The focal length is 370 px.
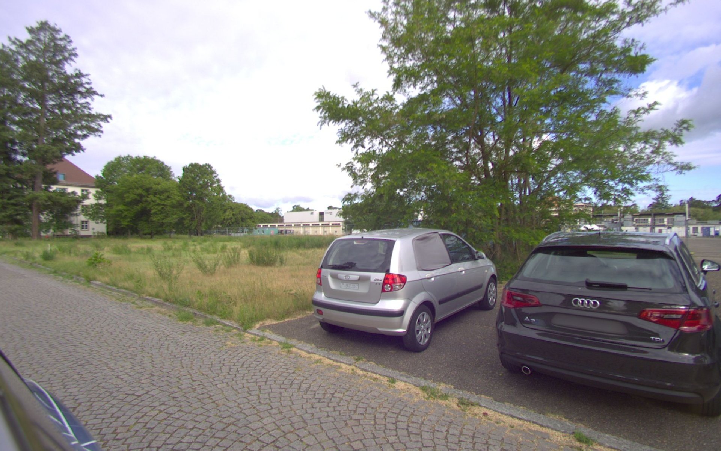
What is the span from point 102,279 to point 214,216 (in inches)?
1769

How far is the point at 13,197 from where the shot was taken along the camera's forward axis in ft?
163

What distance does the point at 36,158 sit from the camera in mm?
47713

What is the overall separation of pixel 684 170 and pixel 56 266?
929 inches

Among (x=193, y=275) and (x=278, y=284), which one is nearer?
(x=278, y=284)

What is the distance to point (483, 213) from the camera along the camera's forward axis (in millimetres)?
8036

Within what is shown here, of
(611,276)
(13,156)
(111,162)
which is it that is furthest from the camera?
(111,162)

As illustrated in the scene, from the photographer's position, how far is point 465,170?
28.4 ft

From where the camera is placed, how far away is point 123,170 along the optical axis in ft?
257

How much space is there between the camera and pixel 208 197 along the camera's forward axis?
53450 mm

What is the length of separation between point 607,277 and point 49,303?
32.0 ft

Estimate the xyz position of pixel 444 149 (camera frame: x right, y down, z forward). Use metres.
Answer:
(2.72, -2.18, 11.31)

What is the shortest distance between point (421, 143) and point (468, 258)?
12.3 feet

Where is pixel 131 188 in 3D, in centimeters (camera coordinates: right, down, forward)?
(-3738, -586, 6263)

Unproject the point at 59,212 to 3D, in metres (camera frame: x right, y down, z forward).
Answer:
(-42.25, -1.61, 53.63)

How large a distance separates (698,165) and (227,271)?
15.3 meters

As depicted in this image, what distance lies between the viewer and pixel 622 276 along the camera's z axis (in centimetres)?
288

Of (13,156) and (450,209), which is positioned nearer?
(450,209)

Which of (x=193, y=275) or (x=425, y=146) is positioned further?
(x=193, y=275)

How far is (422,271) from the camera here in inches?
185

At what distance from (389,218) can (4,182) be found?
60770 millimetres

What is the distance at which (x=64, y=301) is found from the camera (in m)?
8.10

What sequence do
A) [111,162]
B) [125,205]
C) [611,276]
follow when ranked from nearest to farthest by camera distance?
[611,276] < [125,205] < [111,162]
